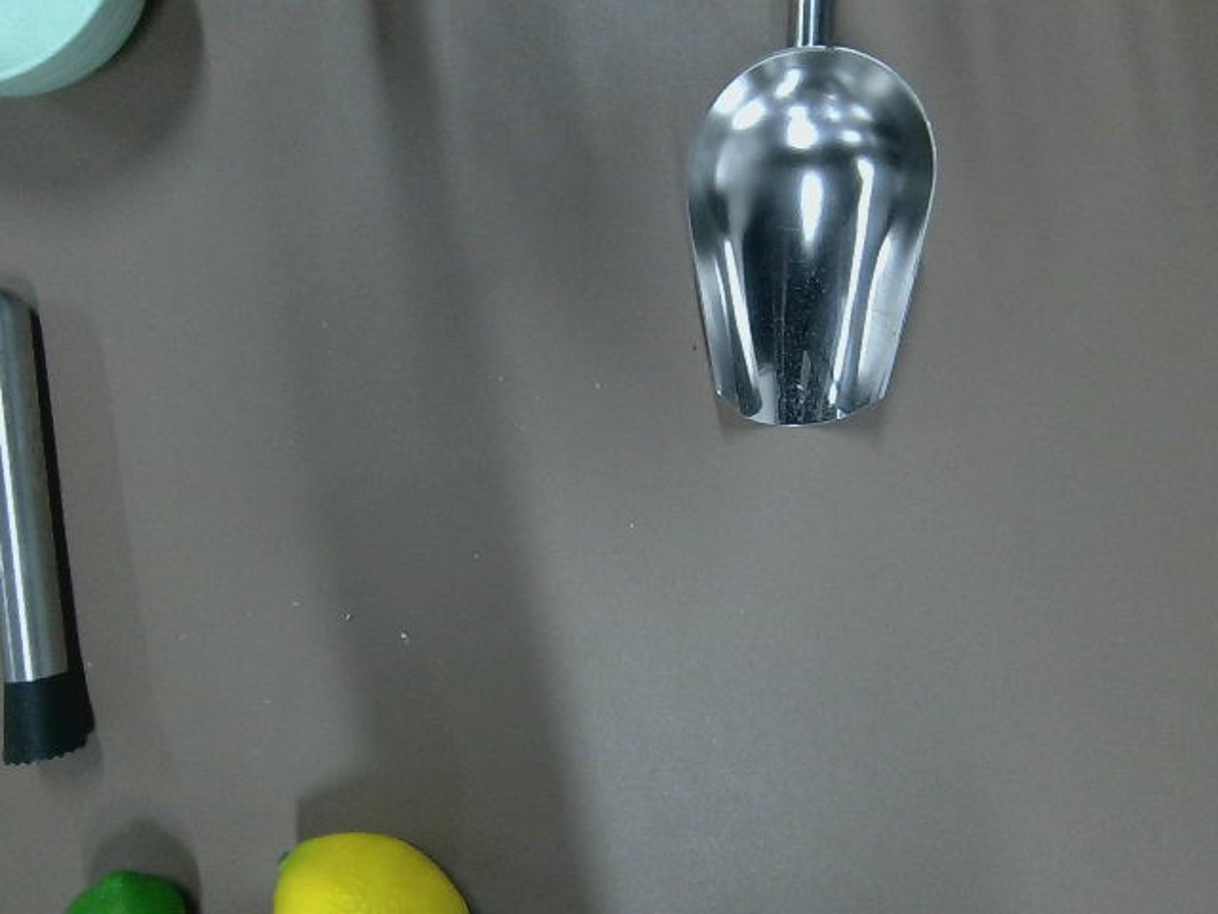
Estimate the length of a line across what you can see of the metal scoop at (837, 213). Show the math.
True size ≈ 9.3 cm
Edge pixels: (689, 213), (929, 213)
Size in pixels = 929 - 689 = 240 px
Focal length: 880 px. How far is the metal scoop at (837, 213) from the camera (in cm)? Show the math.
Distance from the camera = focal length · true size / size in pixels = 880 · 9.3 / 240 = 34.1 cm
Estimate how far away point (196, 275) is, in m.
0.394
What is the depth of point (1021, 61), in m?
0.371
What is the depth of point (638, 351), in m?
0.384
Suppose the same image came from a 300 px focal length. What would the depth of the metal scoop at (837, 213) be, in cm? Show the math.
Distance from the camera = focal length · true size / size in pixels = 300 · 9.3 / 240 = 11.6 cm
